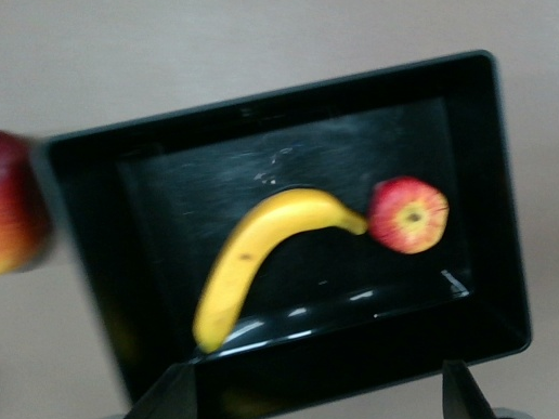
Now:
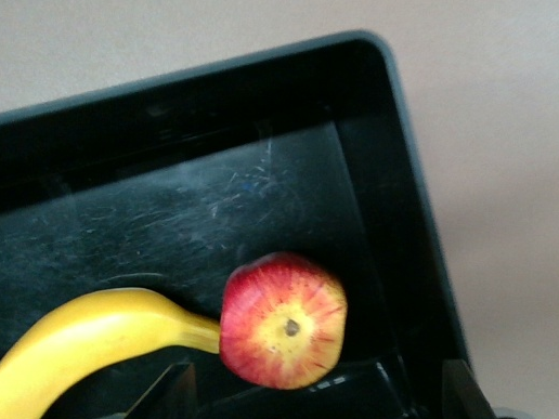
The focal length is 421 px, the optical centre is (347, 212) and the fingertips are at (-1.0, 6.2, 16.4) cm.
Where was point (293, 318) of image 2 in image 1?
[417, 211]
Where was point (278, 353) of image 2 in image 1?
[407, 230]
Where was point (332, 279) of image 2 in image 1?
[440, 192]
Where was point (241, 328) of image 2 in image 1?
[388, 212]
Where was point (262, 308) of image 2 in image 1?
[401, 202]
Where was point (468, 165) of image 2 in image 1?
[528, 132]
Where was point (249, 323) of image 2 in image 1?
[393, 210]
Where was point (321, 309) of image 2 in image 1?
[433, 207]
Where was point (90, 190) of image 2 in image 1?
[289, 128]
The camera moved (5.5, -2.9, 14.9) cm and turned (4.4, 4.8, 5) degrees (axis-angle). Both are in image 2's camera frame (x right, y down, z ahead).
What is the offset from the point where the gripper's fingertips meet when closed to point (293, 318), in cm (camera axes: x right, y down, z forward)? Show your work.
In image 1: (417, 211)
Lens distortion: small
With the camera's turn undone = (417, 211) rotated by (-4.4, -4.8, -5) degrees = (382, 239)
Disparity in x = 382 - 293 = 89 px
Pixels from centre = 382 - 347 = 35 px
Depth = (focal length * move right - pixels from centre * move ahead) / disparity = (421 * 5.5 - 35 * 14.9) / 89 = (2315.5 - 521.5) / 89 = 1794 / 89 = 20.2 cm
Right of the camera = (x - centre x) * depth / focal length = (293 - 347) * 20.2 / 421 = -2.6 cm
Down from the camera = (y - centre y) * depth / focal length = (318 - 212) * 20.2 / 421 = 5.1 cm
Offset = (right, down, depth) - fingertips = (-2.6, 5.1, 20.2) - (-1.0, 6.2, 16.4) = (-1.6, -1.1, 3.8) cm
Would the fingertips close on that exact spot? no
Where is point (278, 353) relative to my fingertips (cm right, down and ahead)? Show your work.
In image 1: (407, 230)
Lens distortion: small
With the camera's turn undone = (407, 230) rotated by (-4.4, -4.8, -5) degrees = (374, 258)
Disparity in x = 374 - 278 = 96 px
Pixels from centre = 374 - 347 = 27 px
Depth = (focal length * move right - pixels from centre * move ahead) / disparity = (421 * 5.5 - 27 * 14.9) / 96 = (2315.5 - 402.3) / 96 = 1913.2 / 96 = 19.9 cm
Right of the camera = (x - centre x) * depth / focal length = (278 - 347) * 19.9 / 421 = -3.3 cm
Down from the camera = (y - centre y) * depth / focal length = (353 - 212) * 19.9 / 421 = 6.7 cm
Offset = (right, down, depth) - fingertips = (-3.3, 6.7, 19.9) - (-1.0, 6.2, 16.4) = (-2.3, 0.5, 3.5) cm
Would the fingertips close on that exact spot? no
